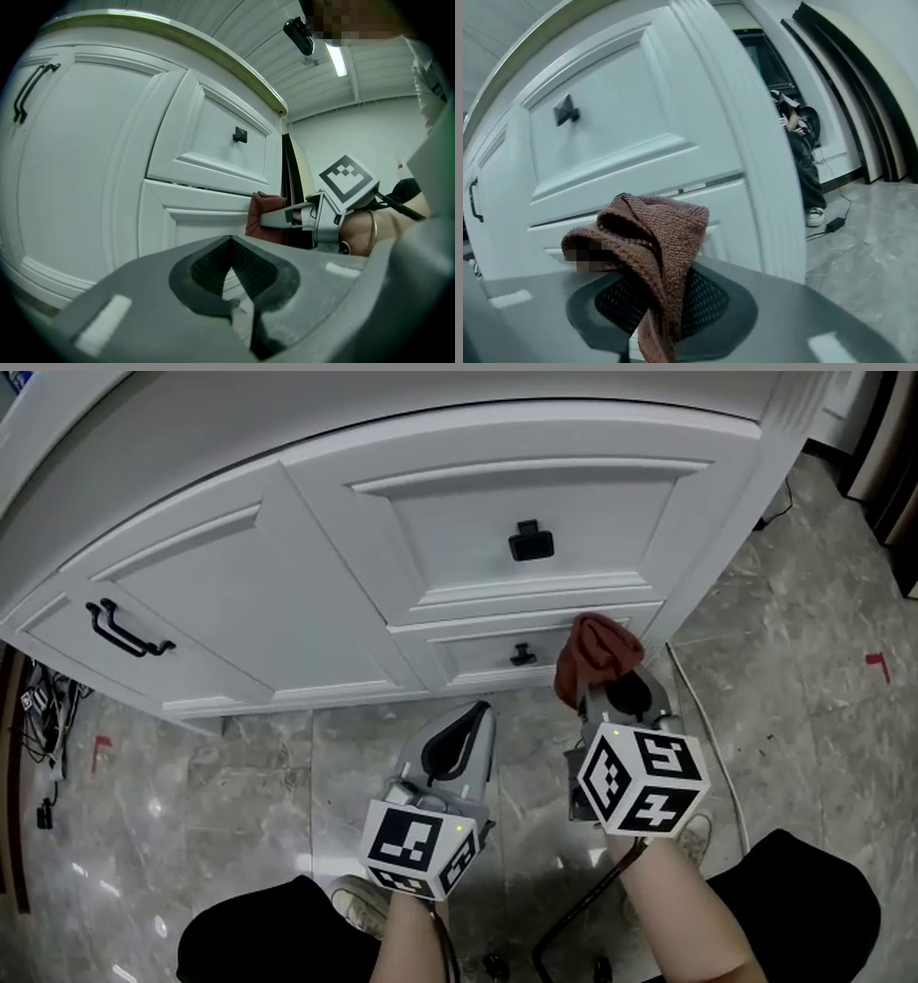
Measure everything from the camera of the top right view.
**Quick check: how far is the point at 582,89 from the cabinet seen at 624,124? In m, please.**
They're about 0.080 meters apart.

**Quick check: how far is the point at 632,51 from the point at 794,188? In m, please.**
They're about 0.219 meters apart.

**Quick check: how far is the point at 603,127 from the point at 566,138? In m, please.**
They're about 0.055 meters apart.

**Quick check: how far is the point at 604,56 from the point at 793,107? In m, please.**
They're about 1.256 meters apart.

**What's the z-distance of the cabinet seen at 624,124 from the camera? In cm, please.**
Roughly 12.7 centimeters from the viewpoint.

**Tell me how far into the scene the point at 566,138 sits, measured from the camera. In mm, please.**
Roughly 130 millimeters.

